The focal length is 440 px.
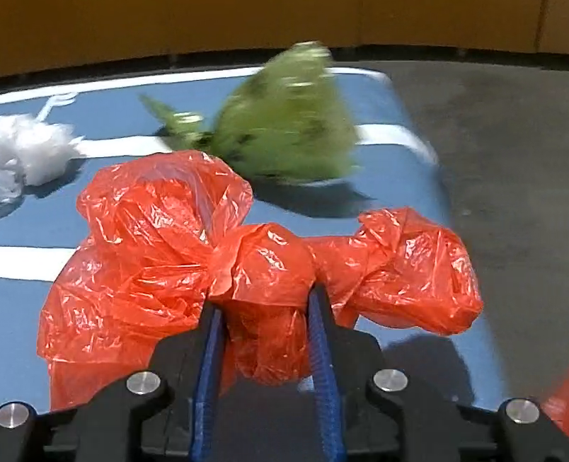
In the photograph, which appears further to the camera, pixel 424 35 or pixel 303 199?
pixel 424 35

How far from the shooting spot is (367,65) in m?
1.597

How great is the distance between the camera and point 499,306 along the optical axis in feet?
2.625

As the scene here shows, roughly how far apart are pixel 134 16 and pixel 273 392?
1641mm

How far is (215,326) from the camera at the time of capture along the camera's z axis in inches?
3.92

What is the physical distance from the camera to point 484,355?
20.2 centimetres

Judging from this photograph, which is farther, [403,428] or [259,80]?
[259,80]

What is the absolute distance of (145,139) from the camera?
1.168ft

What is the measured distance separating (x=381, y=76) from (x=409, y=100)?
1044mm

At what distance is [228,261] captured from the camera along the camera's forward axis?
0.114m

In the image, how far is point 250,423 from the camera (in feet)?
0.604

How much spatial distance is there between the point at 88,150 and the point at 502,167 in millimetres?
1105

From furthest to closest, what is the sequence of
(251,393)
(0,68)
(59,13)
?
(0,68)
(59,13)
(251,393)

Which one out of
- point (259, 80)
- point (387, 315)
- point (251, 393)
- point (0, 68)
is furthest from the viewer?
point (0, 68)

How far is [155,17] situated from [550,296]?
1567 millimetres

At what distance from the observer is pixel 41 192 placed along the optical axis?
0.308 meters

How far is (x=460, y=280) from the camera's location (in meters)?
0.142

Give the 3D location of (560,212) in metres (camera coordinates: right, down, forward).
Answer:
(0.724, -0.031, 0.979)

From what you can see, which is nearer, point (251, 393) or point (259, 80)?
point (251, 393)

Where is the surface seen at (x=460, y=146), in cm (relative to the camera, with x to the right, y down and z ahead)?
(51.9, -24.0, 119.4)

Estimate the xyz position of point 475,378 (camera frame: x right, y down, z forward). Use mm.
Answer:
(94, 74, 193)

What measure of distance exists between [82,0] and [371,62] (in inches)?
46.03

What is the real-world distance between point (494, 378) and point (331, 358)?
150 mm
